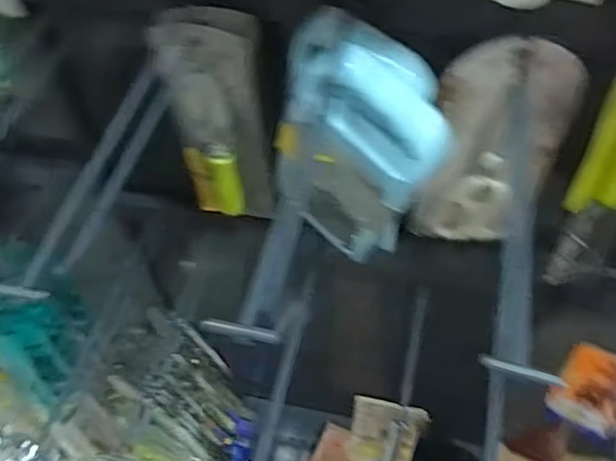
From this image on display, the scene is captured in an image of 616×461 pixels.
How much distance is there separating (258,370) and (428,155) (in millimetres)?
1038

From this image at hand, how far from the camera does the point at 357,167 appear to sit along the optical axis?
534 millimetres

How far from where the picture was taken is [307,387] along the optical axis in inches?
59.12

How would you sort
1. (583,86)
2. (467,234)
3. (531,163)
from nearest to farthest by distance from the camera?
(583,86)
(531,163)
(467,234)

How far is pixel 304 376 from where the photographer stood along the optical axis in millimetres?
1500

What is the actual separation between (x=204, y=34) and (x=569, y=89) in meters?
0.316

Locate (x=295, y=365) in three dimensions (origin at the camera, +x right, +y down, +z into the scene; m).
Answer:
(-0.028, 0.317, 1.476)

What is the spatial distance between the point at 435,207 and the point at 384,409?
231 mm

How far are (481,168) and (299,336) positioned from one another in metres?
0.915

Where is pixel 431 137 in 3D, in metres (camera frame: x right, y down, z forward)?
(0.091, -0.069, 0.474)

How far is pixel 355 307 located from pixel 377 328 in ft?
0.243

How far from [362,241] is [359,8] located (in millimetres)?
225

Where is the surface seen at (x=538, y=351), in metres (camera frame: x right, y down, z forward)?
(0.346, 0.182, 0.959)

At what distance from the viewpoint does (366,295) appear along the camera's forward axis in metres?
1.494

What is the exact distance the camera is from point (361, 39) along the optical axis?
0.488m

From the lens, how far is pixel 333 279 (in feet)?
4.847

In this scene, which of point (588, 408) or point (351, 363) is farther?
point (351, 363)

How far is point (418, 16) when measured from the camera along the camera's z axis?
56.8 cm

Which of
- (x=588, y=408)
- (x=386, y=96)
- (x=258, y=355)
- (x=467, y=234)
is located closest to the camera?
(x=386, y=96)

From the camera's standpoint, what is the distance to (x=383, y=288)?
1486mm

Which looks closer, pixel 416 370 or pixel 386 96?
pixel 386 96

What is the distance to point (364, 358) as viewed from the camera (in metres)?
1.520

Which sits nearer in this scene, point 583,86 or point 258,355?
point 583,86
